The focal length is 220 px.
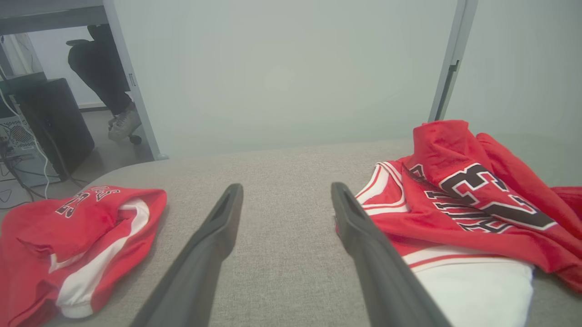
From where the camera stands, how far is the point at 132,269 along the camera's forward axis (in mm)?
222

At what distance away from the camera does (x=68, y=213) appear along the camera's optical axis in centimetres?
23.1

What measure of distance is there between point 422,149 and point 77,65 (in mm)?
1655

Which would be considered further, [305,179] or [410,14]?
[410,14]

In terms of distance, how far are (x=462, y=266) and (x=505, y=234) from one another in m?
0.06

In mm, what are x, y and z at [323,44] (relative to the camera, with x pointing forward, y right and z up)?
(659, 97, 385)

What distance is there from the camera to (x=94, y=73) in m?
1.21

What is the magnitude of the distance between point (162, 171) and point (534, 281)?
1.724 ft

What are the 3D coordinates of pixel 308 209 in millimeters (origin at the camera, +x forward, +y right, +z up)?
(287, 23, -45)

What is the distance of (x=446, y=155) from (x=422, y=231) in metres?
0.11

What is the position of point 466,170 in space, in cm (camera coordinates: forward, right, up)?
(25.6, 20.4, 0.3)

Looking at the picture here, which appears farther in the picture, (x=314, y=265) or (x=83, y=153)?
(x=83, y=153)

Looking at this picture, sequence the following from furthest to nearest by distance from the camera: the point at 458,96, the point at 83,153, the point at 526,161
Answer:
1. the point at 83,153
2. the point at 458,96
3. the point at 526,161

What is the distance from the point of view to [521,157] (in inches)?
15.54

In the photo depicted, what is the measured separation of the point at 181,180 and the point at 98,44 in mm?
1454

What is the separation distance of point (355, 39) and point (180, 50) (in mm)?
513

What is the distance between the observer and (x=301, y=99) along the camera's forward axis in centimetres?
73.6

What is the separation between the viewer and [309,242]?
0.795ft

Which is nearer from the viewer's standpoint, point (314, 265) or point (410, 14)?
point (314, 265)

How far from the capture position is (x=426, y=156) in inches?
10.76

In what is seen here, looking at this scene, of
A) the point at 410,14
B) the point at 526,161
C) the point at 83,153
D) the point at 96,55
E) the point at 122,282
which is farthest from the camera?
the point at 83,153

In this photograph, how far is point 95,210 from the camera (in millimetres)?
235

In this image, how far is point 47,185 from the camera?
3.551ft
